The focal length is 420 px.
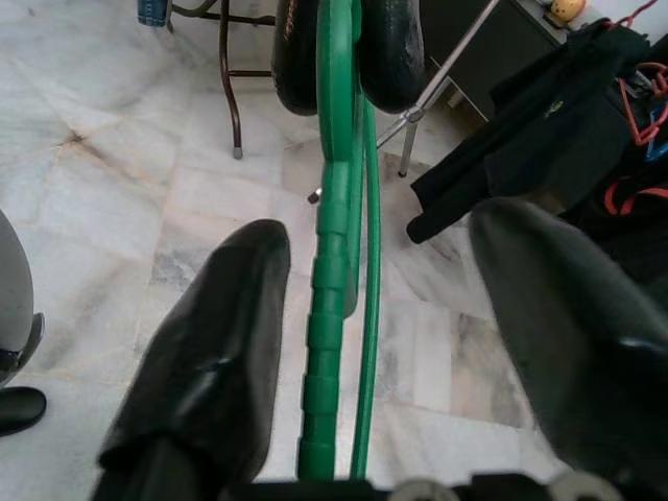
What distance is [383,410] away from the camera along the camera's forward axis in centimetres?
94.9

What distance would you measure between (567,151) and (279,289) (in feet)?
3.028

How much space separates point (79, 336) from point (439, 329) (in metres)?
0.870

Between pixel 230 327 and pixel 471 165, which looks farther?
pixel 471 165

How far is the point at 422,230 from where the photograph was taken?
1.167 meters

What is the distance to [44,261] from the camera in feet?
2.610

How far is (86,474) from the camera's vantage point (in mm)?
646

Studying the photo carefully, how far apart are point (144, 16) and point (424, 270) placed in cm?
96.6

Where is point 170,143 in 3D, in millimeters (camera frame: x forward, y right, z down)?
(1095, -422, -264)

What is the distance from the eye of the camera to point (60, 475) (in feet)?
2.077

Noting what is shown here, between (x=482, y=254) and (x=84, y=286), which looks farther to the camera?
(x=84, y=286)

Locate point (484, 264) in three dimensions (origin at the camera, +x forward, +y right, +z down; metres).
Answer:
(0.091, 0.033, 0.004)

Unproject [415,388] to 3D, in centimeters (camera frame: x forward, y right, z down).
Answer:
(102.5, 20.4, 35.2)

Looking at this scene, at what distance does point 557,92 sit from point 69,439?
3.654 feet

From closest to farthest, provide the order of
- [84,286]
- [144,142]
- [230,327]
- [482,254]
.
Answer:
[230,327] → [482,254] → [84,286] → [144,142]

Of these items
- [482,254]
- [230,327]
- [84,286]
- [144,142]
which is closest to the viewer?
[230,327]

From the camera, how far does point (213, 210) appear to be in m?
1.040

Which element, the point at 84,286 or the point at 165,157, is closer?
the point at 84,286

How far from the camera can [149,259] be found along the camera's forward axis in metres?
0.894

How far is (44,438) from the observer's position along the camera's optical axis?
648 millimetres

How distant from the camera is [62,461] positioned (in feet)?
2.108

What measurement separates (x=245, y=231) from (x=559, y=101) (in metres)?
0.963

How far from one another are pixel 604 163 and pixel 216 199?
34.53 inches
